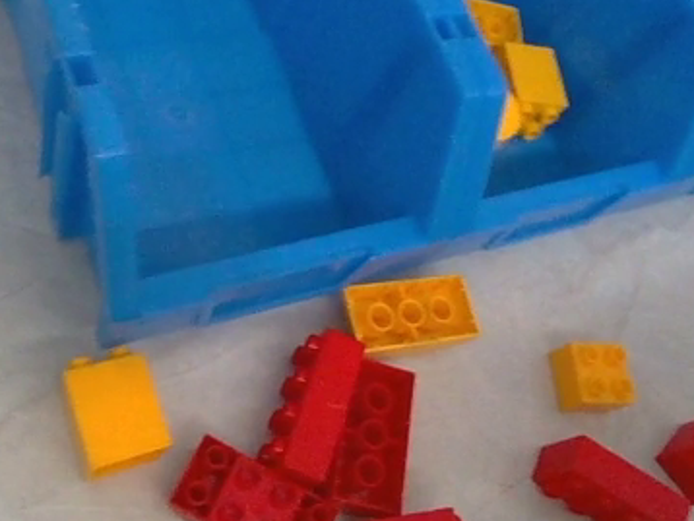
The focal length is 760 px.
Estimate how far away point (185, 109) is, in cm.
37.5
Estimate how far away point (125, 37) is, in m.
0.379
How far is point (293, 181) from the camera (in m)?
0.380
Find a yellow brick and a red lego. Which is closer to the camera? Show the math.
Yellow brick: at (115, 401), depth: about 28.6 cm
Red lego: at (630, 506), depth: about 34.1 cm
Depths: 28.6 < 34.1
Closer: yellow brick
